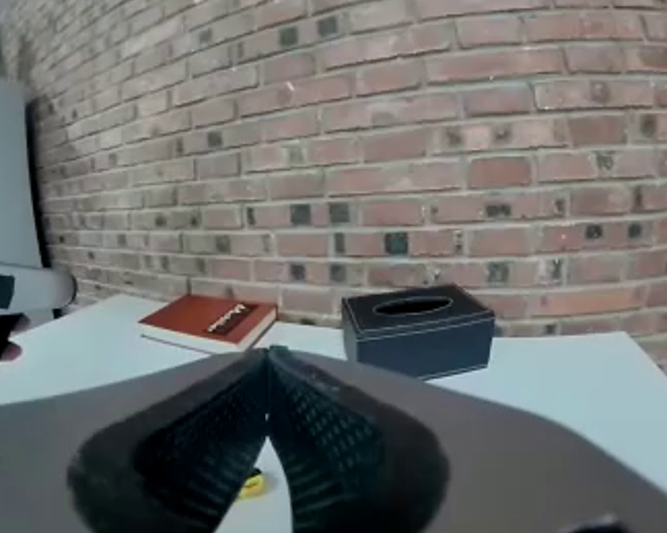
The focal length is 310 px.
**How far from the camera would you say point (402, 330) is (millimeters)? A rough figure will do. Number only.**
427

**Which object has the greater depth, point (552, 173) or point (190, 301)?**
point (190, 301)

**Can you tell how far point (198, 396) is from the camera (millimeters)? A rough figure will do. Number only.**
79

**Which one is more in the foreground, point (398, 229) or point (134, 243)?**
point (398, 229)

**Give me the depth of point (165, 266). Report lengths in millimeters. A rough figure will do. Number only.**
716

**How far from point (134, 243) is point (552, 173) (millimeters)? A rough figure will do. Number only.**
933

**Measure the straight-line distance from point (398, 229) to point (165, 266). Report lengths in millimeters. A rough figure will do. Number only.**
562

